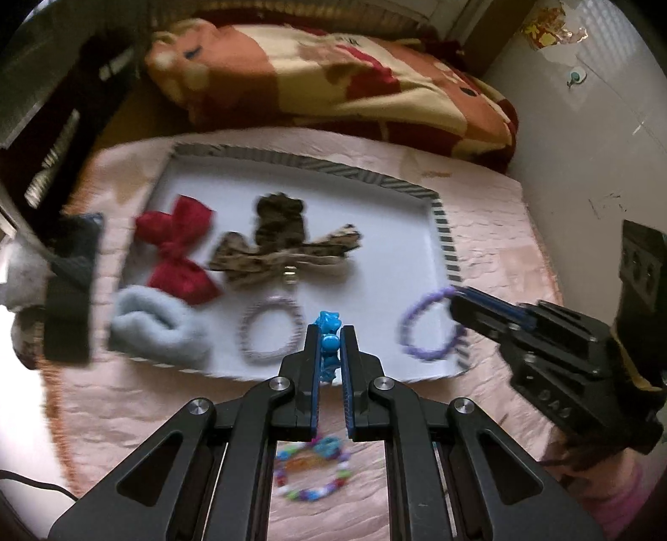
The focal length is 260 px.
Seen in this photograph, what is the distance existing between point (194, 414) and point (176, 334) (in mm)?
116

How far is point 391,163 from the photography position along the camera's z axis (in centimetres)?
33.7

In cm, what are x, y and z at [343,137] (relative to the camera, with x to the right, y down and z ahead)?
(1.4, -17.3, 30.9)

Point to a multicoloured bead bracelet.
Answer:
(310,474)

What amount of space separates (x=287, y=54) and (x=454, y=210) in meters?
0.327

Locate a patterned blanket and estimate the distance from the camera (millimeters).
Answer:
(332, 79), 262 millimeters

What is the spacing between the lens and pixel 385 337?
0.247 meters

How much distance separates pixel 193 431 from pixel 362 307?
212 millimetres

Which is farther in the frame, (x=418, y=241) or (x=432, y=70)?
(x=432, y=70)

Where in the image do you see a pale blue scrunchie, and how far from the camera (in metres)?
(153, 328), 0.148 metres

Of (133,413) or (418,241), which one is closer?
(133,413)

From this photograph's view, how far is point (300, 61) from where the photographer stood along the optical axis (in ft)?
0.789

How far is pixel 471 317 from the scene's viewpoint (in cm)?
14.3

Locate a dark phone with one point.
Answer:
(73, 287)

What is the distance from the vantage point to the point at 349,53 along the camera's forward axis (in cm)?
28.7

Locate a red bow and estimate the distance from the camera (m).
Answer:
(178, 253), 0.199 m

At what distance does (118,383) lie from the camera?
0.504 feet

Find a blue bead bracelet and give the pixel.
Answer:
(329,346)

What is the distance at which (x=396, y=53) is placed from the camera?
1.139 feet

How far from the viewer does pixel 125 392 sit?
153 mm

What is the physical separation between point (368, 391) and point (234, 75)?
30.5 cm

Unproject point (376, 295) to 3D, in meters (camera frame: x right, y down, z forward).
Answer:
(0.044, 0.025, 0.262)

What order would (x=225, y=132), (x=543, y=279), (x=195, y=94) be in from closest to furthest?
(x=195, y=94) < (x=225, y=132) < (x=543, y=279)
